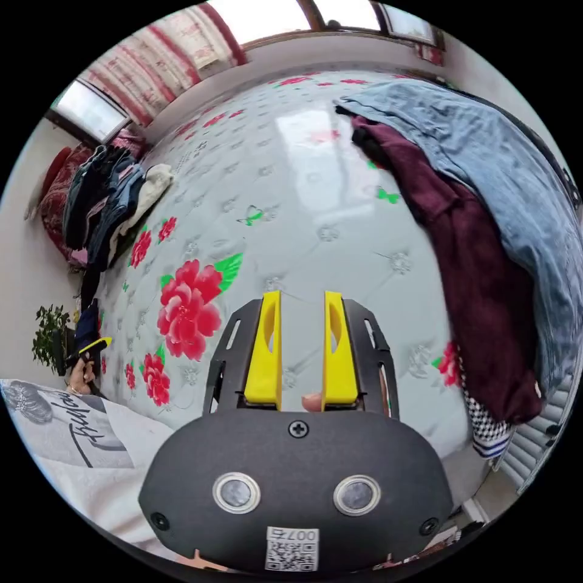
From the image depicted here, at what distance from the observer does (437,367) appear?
21.0 cm

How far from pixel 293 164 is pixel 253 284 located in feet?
1.07

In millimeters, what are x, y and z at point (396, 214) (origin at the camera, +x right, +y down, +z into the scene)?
(202, -160, 272)

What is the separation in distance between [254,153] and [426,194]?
488 mm

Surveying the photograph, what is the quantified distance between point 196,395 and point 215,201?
498mm

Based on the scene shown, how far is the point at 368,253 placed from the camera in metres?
0.27

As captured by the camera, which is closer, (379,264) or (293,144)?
(379,264)

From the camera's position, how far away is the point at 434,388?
20.4cm

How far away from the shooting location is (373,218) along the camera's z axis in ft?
0.92

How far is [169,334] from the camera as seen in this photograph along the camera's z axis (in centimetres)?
36.9

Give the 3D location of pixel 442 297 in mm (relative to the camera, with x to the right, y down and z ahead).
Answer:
(260, 0, 227)

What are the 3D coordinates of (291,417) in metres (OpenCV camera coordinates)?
(0.000, 0.038, 0.047)

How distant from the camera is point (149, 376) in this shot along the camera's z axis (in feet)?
1.25

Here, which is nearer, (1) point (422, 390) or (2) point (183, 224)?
(1) point (422, 390)

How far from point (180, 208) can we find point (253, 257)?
39.7cm

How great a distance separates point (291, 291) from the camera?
0.30 metres

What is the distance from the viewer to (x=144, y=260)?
475 millimetres

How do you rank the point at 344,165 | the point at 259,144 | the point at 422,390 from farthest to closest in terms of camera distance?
the point at 259,144
the point at 344,165
the point at 422,390

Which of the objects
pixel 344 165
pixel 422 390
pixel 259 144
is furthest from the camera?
pixel 259 144

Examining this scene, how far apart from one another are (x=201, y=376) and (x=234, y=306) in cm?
17.7

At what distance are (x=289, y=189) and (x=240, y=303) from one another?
10.79 inches

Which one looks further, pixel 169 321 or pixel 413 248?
pixel 169 321

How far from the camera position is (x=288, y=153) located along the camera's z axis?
0.38 m
